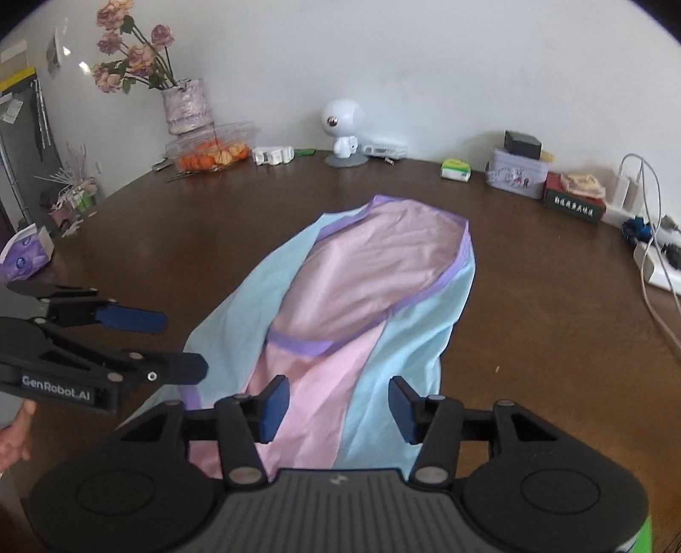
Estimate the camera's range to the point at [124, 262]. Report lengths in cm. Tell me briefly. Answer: Measured from the camera, the point at [124, 262] is 40 centimeters away.
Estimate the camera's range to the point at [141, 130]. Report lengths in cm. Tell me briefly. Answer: Measured from the camera, the point at [141, 130] is 102 centimeters away.
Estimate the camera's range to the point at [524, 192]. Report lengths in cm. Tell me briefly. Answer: Measured from the camera, the point at [524, 192] is 44 centimeters away.
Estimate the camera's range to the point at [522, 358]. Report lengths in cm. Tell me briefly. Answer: Measured from the camera, the point at [522, 358] is 23 centimeters away.
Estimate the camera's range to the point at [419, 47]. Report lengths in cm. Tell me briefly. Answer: Measured from the camera, the point at [419, 47] is 43 centimeters away.
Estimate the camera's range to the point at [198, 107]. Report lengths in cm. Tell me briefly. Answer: Measured from the camera, the point at [198, 107] is 69 centimeters away.
